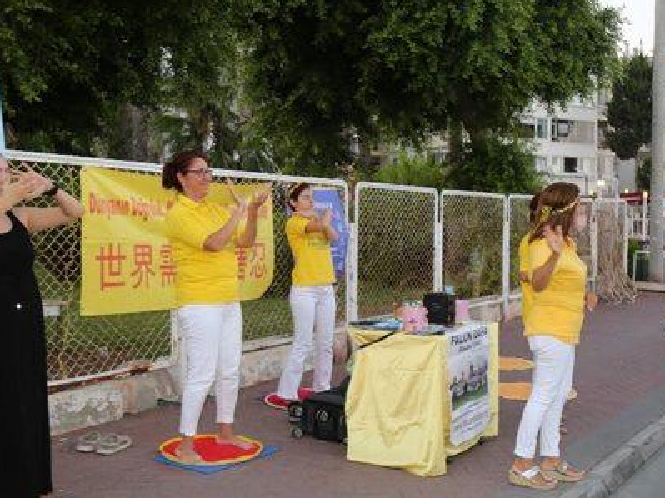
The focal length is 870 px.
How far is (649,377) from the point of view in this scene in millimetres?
8782

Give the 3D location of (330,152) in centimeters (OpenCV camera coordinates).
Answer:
(-3, -201, 1827)

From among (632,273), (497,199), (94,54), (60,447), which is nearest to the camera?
(60,447)

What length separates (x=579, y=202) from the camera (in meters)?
5.00

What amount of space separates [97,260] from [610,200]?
12.5 m

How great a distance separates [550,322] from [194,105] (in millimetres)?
10991

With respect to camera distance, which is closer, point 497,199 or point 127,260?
point 127,260

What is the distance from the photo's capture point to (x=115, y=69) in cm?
1130

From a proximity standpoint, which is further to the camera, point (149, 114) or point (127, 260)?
point (149, 114)

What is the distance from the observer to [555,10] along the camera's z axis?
50.5 feet

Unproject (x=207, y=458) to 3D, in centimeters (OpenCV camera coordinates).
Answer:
(-79, 133, 556)

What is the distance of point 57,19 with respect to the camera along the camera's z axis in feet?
30.1

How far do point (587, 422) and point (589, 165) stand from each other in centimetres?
5833

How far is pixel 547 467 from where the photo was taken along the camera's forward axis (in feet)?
17.1

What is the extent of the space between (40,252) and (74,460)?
1.70 meters

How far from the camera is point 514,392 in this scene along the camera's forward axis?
311 inches

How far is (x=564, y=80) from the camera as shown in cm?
1614

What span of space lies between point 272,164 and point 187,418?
22.3m

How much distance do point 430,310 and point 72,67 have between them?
5.46 metres

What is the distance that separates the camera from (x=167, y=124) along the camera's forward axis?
91.9ft

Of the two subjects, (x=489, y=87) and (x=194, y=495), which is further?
(x=489, y=87)

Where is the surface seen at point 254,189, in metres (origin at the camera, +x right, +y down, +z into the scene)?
(-0.68, -0.52, 7.67)

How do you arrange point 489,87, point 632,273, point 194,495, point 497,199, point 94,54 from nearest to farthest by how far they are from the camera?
point 194,495 < point 94,54 < point 497,199 < point 489,87 < point 632,273
